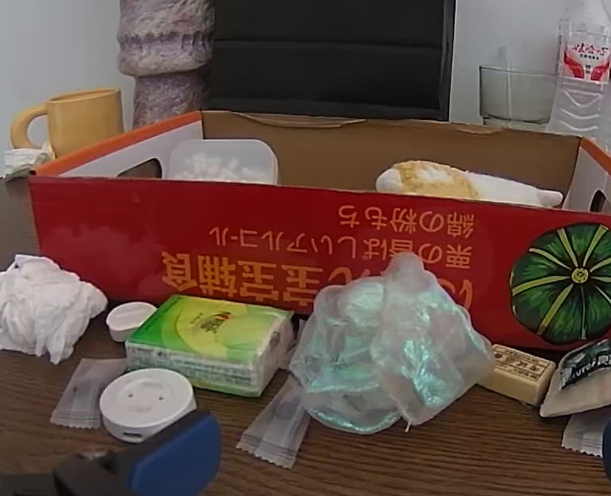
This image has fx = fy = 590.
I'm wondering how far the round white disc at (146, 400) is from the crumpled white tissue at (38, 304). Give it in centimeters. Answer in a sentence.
The distance of the crumpled white tissue at (38, 304) from the round white disc at (146, 400) is about 8.9 centimeters.
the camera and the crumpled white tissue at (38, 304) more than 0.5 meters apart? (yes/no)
no
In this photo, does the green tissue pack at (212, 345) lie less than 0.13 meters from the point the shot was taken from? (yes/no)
no
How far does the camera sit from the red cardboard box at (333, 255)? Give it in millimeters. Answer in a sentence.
The depth of the red cardboard box at (333, 255) is 266 millimeters.
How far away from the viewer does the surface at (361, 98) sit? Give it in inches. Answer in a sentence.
The surface at (361, 98) sits 23.3 inches from the camera.
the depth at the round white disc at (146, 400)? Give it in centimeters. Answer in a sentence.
Seen from the camera, the round white disc at (146, 400) lies at a depth of 23.1 centimeters.
